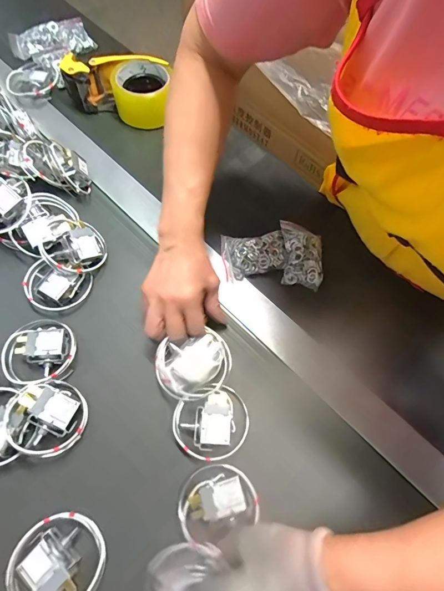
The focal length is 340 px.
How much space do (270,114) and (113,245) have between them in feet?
1.303

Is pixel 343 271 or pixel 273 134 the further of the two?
pixel 273 134

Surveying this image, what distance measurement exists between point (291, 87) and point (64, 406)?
56.5 cm

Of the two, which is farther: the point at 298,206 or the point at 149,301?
the point at 298,206

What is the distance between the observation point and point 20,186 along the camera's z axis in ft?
1.517

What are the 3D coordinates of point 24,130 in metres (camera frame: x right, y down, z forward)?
(-0.292, -0.246, 0.510)

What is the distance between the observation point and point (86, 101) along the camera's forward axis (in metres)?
0.559

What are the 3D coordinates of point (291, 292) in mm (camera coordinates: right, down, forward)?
(101, -4, 505)

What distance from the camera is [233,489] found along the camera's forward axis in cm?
34.8

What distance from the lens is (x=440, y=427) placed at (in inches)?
17.34

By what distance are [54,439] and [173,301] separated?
7.64 inches

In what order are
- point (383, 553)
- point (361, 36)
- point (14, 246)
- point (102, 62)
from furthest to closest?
point (102, 62)
point (14, 246)
point (383, 553)
point (361, 36)

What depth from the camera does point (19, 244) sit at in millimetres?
455

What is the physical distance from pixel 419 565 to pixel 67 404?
34.3 centimetres

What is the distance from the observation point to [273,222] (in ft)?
1.725

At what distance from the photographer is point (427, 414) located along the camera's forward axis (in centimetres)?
45.1

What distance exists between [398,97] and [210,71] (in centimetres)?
21.1

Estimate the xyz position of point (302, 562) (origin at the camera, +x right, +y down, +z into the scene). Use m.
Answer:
(0.063, 0.208, 0.268)

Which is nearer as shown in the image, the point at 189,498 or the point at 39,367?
the point at 189,498

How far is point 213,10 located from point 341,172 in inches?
10.34

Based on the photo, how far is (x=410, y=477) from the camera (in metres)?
0.379

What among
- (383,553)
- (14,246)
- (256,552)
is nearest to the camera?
(383,553)

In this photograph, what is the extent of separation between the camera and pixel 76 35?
64.1 cm
